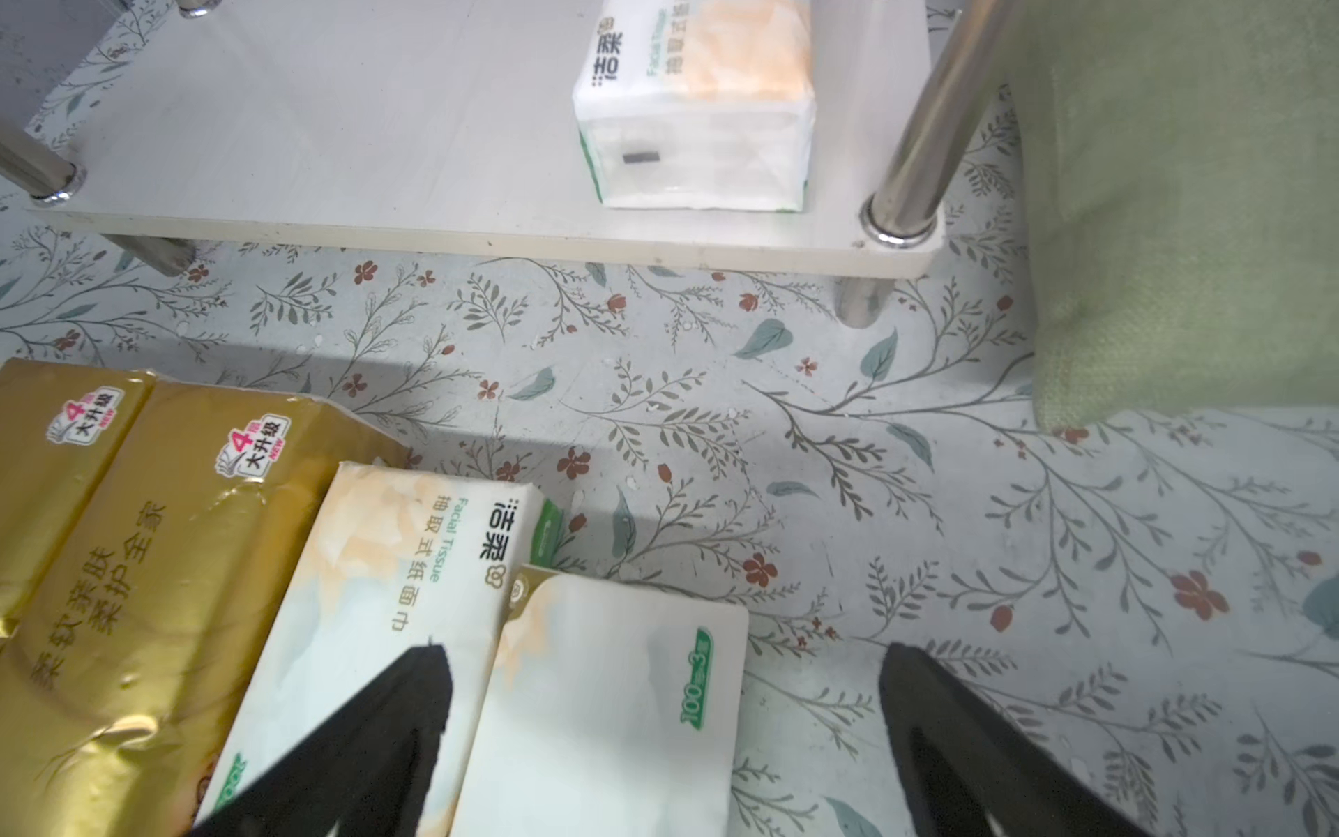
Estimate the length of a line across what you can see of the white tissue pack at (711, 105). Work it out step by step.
True size ≈ 8.6 cm
Opposite edges: (574, 105), (814, 105)
Size in pixels = 814 - 574 = 240 px
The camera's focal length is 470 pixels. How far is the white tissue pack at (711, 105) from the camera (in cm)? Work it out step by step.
Distance = focal length × true size / size in pixels = 470 × 8.6 / 240 = 16.8 cm
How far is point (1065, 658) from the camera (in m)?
0.193
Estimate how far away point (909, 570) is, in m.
0.212
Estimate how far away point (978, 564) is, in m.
0.210
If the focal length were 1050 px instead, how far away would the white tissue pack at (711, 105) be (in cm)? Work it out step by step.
Distance = focal length × true size / size in pixels = 1050 × 8.6 / 240 = 37.6 cm
